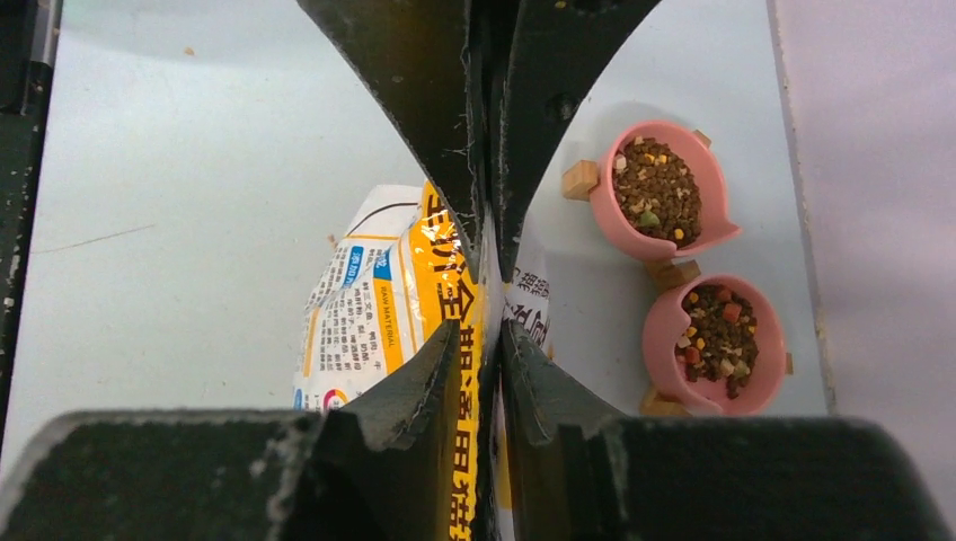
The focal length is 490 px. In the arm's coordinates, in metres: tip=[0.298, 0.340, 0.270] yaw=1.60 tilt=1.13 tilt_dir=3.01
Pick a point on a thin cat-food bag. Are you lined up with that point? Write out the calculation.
Thin cat-food bag: pixel (399, 284)
Where the gripper would land if lowered vertically: (378, 358)
Gap right in the image: about -0.016 m, after correcting for the viewing angle (in raw pixels, the point is right of the landing spot)
Gap up in the image: about 0.023 m
Image right, in the arm's axes = (cos(yaw), sin(yaw)) = (cos(1.60), sin(1.60)) = (-0.029, 1.000)
Image up, in the arm's axes = (-sin(yaw), cos(yaw)) = (-1.000, -0.029)
Move = gap right * image right + gap up * image up = -0.016 * (-0.029, 1.000) + 0.023 * (-1.000, -0.029) = (-0.023, -0.017) m
New position = tip + move = (0.298, 0.340) + (-0.023, -0.017) = (0.275, 0.323) m
Distance to move = sqrt((-0.023)^2 + (-0.017)^2) = 0.029 m
Lined up (within 0.02 m)? 0.029 >= 0.02, so no
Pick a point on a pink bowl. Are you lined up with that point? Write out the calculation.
Pink bowl: pixel (645, 248)
Where the gripper would land if lowered vertically: (378, 358)
Gap right in the image: about 0.217 m
Gap up in the image: about 0.096 m
Image right, in the arm's axes = (cos(yaw), sin(yaw)) = (cos(1.60), sin(1.60)) = (-0.029, 1.000)
Image up, in the arm's axes = (-sin(yaw), cos(yaw)) = (-1.000, -0.029)
Move = gap right * image right + gap up * image up = 0.217 * (-0.029, 1.000) + 0.096 * (-1.000, -0.029) = (-0.102, 0.214) m
New position = tip + move = (0.298, 0.340) + (-0.102, 0.214) = (0.196, 0.554) m
Distance to move = sqrt((-0.102)^2 + 0.214^2) = 0.237 m
Lined up (within 0.02 m)? 0.237 >= 0.02, so no
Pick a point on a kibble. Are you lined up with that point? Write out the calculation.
Kibble: pixel (718, 355)
Where the gripper would land if lowered vertically: (378, 358)
Gap right in the image: about 0.298 m
Gap up in the image: about 0.005 m
Image right, in the arm's axes = (cos(yaw), sin(yaw)) = (cos(1.60), sin(1.60)) = (-0.029, 1.000)
Image up, in the arm's axes = (-sin(yaw), cos(yaw)) = (-1.000, -0.029)
Move = gap right * image right + gap up * image up = 0.298 * (-0.029, 1.000) + 0.005 * (-1.000, -0.029) = (-0.014, 0.298) m
New position = tip + move = (0.298, 0.340) + (-0.014, 0.298) = (0.284, 0.638) m
Distance to move = sqrt((-0.014)^2 + 0.298^2) = 0.298 m
Lined up (within 0.02 m)? 0.298 >= 0.02, so no
